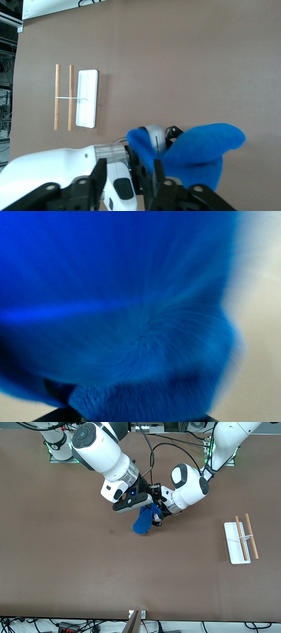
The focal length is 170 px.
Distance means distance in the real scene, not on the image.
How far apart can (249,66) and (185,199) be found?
0.449m

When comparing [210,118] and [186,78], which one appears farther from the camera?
[186,78]

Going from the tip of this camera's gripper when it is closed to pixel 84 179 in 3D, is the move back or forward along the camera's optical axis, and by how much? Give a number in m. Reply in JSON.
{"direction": "back", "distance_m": 0.045}

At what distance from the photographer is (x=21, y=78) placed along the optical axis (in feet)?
3.313

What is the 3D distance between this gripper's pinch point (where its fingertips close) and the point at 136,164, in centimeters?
10.9

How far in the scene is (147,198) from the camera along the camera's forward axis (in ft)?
0.626

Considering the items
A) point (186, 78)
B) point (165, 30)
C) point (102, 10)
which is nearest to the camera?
point (186, 78)

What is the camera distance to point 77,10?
77.4cm

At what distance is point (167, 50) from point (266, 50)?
0.877ft

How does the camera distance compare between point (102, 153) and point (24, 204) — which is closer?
point (24, 204)

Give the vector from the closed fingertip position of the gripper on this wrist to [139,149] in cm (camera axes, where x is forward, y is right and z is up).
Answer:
(9.6, 0.8, -0.7)

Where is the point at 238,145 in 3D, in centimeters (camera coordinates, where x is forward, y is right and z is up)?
(26.2, 15.1, -6.2)

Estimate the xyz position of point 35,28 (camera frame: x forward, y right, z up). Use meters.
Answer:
(0.950, -0.602, 0.437)

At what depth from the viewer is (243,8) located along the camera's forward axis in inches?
17.63

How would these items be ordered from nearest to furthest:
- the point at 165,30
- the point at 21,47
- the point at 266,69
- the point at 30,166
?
the point at 30,166
the point at 266,69
the point at 165,30
the point at 21,47

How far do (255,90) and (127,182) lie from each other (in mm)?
392

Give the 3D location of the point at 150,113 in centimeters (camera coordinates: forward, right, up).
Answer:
(57.9, 2.8, -2.5)

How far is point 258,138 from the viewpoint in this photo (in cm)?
42.7

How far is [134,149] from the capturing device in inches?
10.56

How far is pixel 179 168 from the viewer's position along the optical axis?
0.225 metres

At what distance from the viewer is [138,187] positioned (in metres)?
0.266

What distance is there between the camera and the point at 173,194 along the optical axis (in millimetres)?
102

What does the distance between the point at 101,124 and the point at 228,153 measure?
46.4 cm

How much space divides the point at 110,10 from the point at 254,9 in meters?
0.497

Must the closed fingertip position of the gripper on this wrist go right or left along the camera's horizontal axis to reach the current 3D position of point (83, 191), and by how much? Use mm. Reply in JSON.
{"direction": "left", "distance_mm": 26}

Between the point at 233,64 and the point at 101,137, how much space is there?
1.742 feet

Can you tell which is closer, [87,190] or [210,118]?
[87,190]
